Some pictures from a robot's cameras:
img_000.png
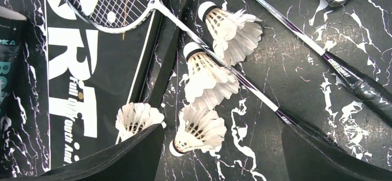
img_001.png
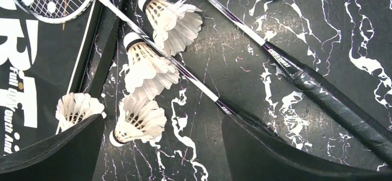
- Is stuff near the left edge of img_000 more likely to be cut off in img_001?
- Yes
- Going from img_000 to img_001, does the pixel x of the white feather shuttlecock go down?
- Yes
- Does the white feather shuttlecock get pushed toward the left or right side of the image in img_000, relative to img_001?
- Right
